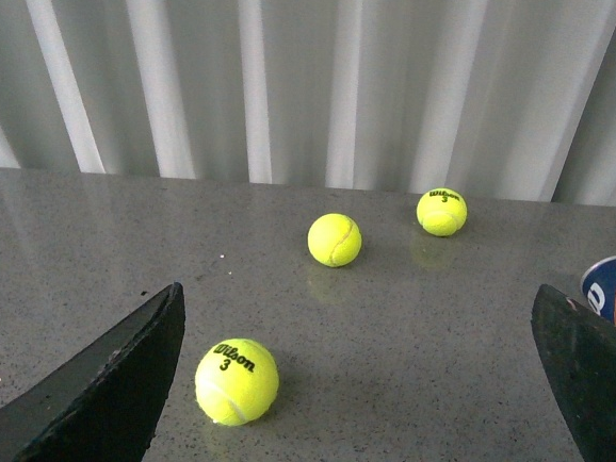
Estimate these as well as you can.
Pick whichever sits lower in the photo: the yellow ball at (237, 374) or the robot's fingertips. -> The yellow ball at (237, 374).
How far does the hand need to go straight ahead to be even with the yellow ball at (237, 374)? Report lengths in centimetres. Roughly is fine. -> Around 14 cm.
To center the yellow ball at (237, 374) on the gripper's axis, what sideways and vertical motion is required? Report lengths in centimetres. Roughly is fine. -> Left 7 cm and down 20 cm.
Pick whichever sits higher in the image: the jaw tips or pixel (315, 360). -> The jaw tips.
